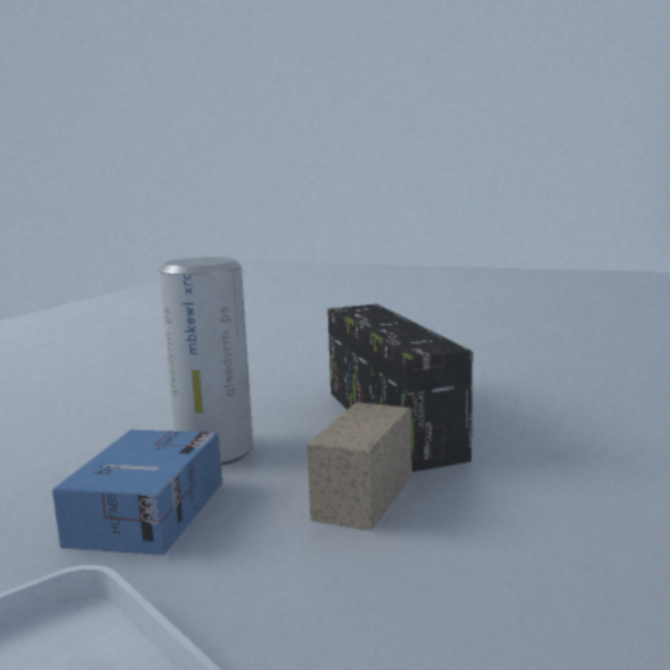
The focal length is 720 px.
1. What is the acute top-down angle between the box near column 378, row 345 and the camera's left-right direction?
73°.
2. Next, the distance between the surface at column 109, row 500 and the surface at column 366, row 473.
5.2in.
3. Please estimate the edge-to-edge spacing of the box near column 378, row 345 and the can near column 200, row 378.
3.3in.
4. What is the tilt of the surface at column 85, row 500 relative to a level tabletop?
90°.
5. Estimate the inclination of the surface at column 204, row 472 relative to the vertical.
0°.
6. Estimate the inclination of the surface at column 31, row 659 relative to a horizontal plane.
0°.
